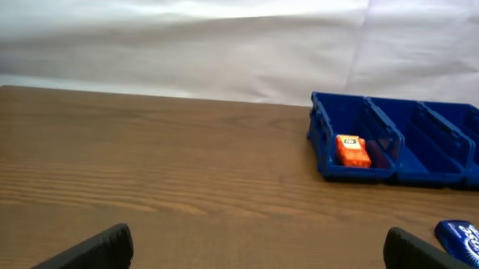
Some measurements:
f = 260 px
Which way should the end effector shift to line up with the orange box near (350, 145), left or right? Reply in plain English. The lateral correction needed for the orange box near (350, 145) is to the right.
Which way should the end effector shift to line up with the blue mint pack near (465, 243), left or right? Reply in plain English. The lateral correction needed for the blue mint pack near (465, 243) is to the right.
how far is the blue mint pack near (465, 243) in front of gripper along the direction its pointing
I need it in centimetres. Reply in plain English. In the gripper's forward direction, the gap from the tips to the blue mint pack near (465, 243) measures 14.5 centimetres.
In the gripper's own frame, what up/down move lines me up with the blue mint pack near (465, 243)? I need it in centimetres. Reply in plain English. The gripper's vertical error to the blue mint pack near (465, 243), expressed in its own frame, is 14.3 centimetres down.
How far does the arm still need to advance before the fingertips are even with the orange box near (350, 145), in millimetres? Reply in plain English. Looking down the gripper's axis, the fingertips are behind the orange box near (350, 145) by 287 millimetres.
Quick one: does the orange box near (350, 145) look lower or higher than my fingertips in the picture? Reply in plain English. In the picture, the orange box near (350, 145) appears higher than the fingertips.
